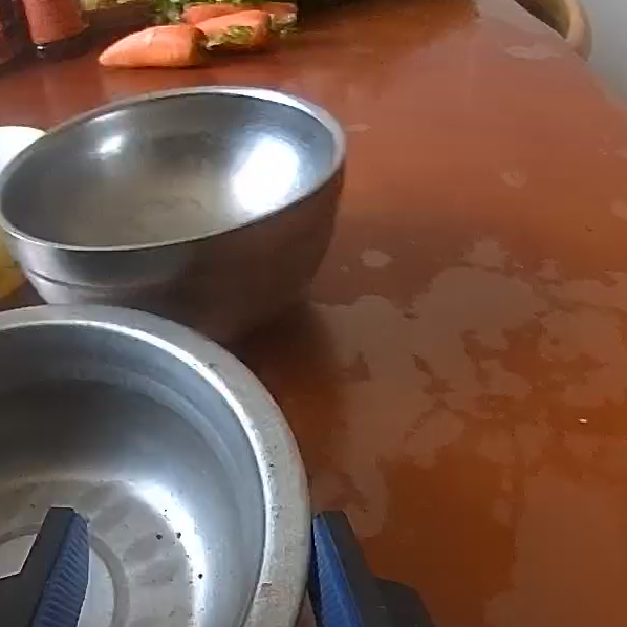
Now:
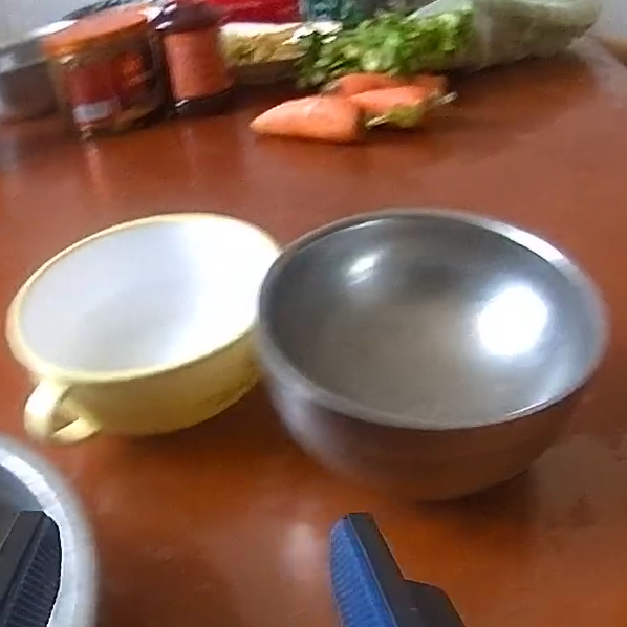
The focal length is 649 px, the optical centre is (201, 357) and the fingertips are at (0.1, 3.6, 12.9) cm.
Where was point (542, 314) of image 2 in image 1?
[284, 153]
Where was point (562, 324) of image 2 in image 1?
[300, 157]
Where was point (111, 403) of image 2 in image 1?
out of view
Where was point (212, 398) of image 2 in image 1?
out of view
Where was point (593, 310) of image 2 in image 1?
[337, 142]
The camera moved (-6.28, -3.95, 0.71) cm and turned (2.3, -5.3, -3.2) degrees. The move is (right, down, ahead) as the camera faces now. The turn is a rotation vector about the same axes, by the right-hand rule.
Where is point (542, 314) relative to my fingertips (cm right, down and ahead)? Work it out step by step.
Match in image 1: (284, 153)
Lens distortion: too large to triangulate
Estimated depth ≈ 20.5 cm
Right of the camera ≈ 12.0 cm
Down from the camera ≈ -1.5 cm
From the fingertips = (right, down, depth) − fingertips = (12.0, -1.5, 20.5) − (0.1, 3.6, 12.9) = (11.9, -5.1, 7.6) cm
If I closed now, would that point be between the fingertips? no
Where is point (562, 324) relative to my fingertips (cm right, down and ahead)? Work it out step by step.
Match in image 1: (300, 157)
Lens distortion: too large to triangulate
Estimated depth ≈ 19.4 cm
Right of the camera ≈ 12.2 cm
Down from the camera ≈ -1.1 cm
From the fingertips = (right, down, depth) − fingertips = (12.2, -1.1, 19.4) − (0.1, 3.6, 12.9) = (12.1, -4.7, 6.5) cm
If I closed now, would that point be between the fingertips? no
